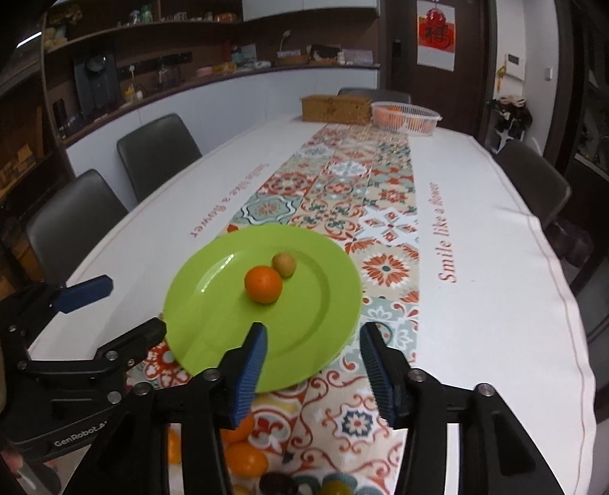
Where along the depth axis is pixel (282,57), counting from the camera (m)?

Roughly 1.569 m from the viewpoint.

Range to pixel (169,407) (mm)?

It's 60 mm away.

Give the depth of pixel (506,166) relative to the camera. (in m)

The camera is 0.505 m from pixel (506,166).

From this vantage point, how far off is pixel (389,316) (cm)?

Around 23.6 cm.

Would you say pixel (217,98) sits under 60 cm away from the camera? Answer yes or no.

no

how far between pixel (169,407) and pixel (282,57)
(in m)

Estimated: 2.223 m.

